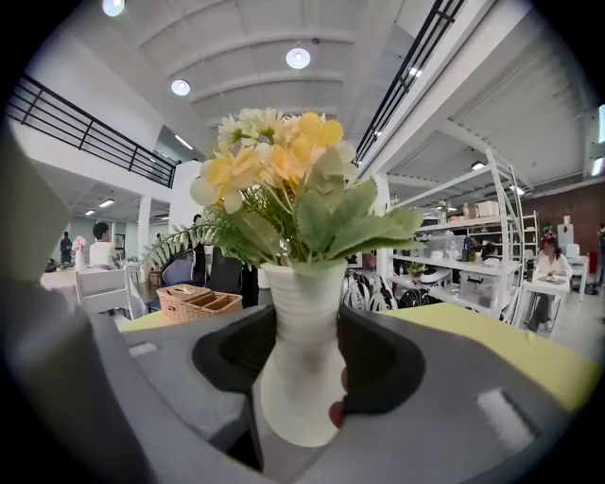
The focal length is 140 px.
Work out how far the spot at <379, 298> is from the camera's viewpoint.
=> The depth is 1444 mm.
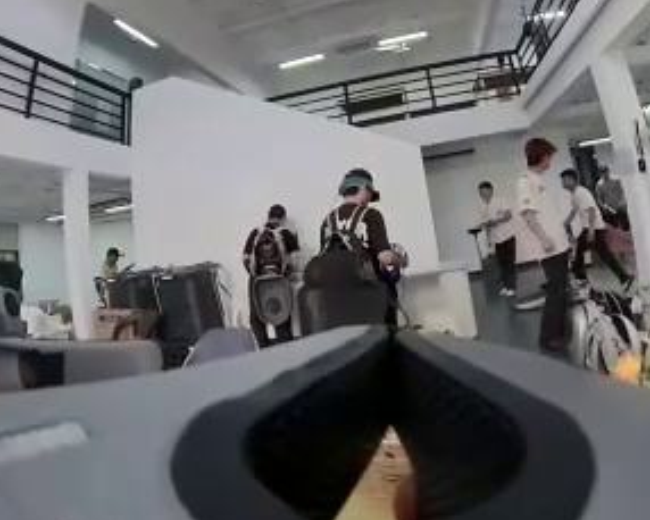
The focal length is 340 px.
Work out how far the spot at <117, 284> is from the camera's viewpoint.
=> The depth is 3896 mm.
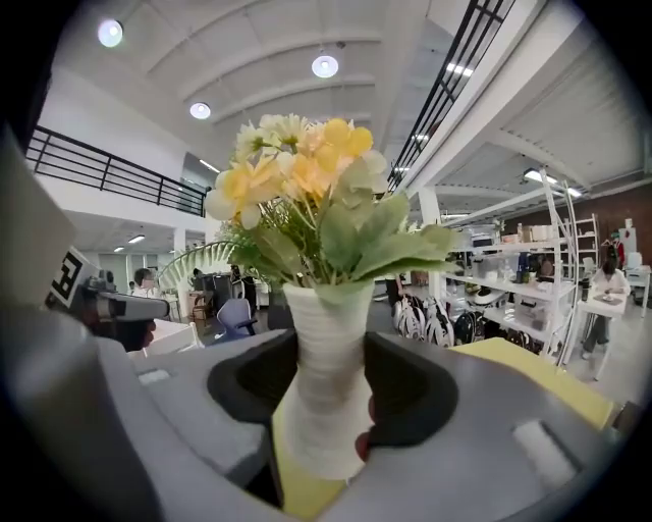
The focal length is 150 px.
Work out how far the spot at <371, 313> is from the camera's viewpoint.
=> The depth is 3029 mm.
